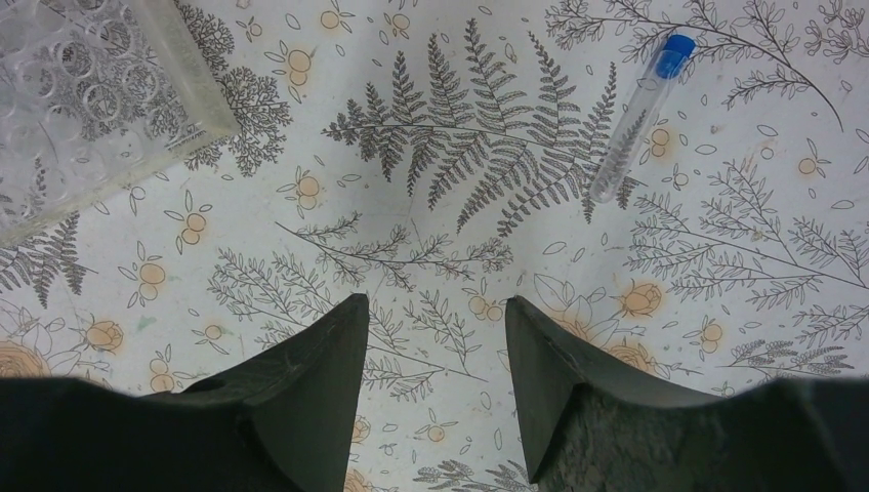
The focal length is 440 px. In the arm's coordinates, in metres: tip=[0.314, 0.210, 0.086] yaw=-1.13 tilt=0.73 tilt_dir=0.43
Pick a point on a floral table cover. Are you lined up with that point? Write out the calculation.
Floral table cover: pixel (394, 189)
Going straight down, the gripper lands at: (437, 264)
Gap right in the picture: about -0.021 m
Gap up in the picture: about 0.039 m
Picture right, in the arm's axes = (cos(yaw), sin(yaw)) = (cos(-1.13), sin(-1.13)) = (0.427, -0.904)
Picture up, in the arm's axes = (-sin(yaw), cos(yaw)) = (0.904, 0.427)
Move = gap right * picture right + gap up * picture up = -0.021 * (0.427, -0.904) + 0.039 * (0.904, 0.427) = (0.026, 0.036) m
New position = tip + move = (0.314, 0.210) + (0.026, 0.036) = (0.340, 0.246) m
Distance to move = sqrt(0.026^2 + 0.036^2) = 0.044 m
Lined up (within 0.02 m)? 0.044 >= 0.02, so no
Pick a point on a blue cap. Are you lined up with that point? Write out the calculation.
Blue cap: pixel (679, 45)
Going straight down, the gripper lands at: (437, 264)
Gap right in the picture: about 0.114 m
Gap up in the picture: about 0.103 m
Picture right, in the arm's axes = (cos(yaw), sin(yaw)) = (cos(-1.13), sin(-1.13)) = (0.427, -0.904)
Picture up, in the arm's axes = (-sin(yaw), cos(yaw)) = (0.904, 0.427)
Move = gap right * picture right + gap up * picture up = 0.114 * (0.427, -0.904) + 0.103 * (0.904, 0.427) = (0.142, -0.059) m
New position = tip + move = (0.314, 0.210) + (0.142, -0.059) = (0.456, 0.151) m
Distance to move = sqrt(0.142^2 + (-0.059)^2) = 0.154 m
Lined up (within 0.02 m)? 0.154 >= 0.02, so no
